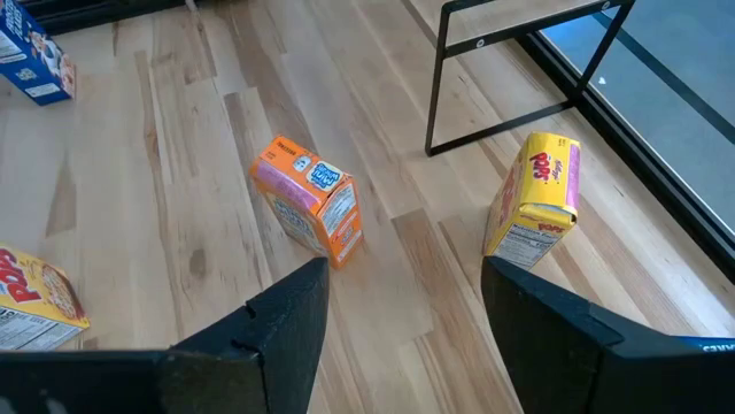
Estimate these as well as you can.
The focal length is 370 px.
Of the orange-red box @ (308, 200) and the spot at (245, 47), the one with the larger depth is the spot at (245, 47).
Of the spot at (579, 122) and the spot at (265, 316), the one with the larger depth is the spot at (579, 122).
The orange-red box @ (308, 200) and the spot at (674, 273) are 0.360 meters apart.
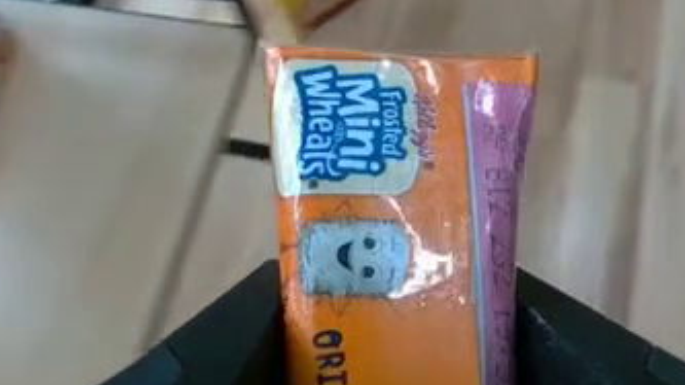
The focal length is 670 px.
Of the spot at (663, 283) and the orange-red cereal box @ (398, 264), the one with the larger depth is the spot at (663, 283).
Of the spot at (223, 221) and the spot at (412, 149), the one with the larger depth is the spot at (223, 221).
The spot at (412, 149) and the orange-red cereal box @ (398, 264) are 0.016 meters apart.
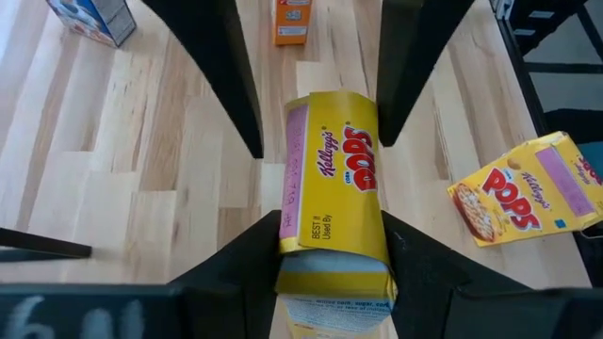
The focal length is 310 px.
Of the spot at (147, 239) and the yellow cereal box @ (331, 179), the one with the larger depth is the spot at (147, 239).
Of the spot at (27, 180) and the spot at (411, 238), the one with the larger depth is the spot at (27, 180).
The yellow cereal box @ (331, 179) and the spot at (206, 88) are 0.324 meters apart.
